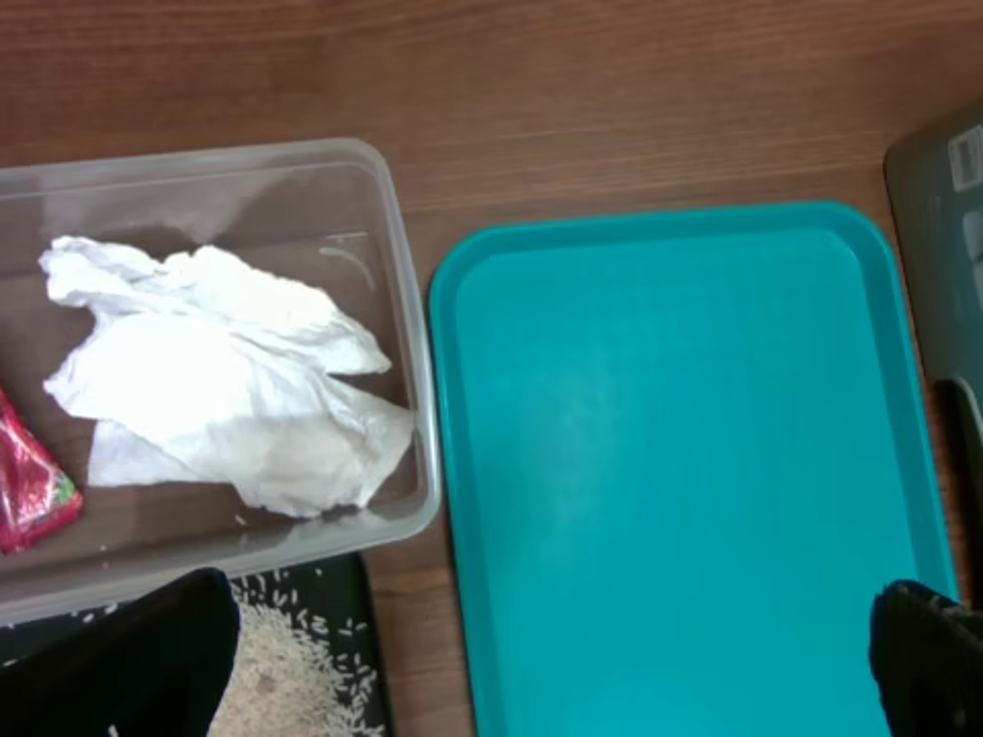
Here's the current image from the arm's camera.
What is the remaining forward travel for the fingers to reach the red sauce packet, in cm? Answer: 19.8
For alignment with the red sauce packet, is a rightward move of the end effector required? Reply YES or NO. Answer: NO
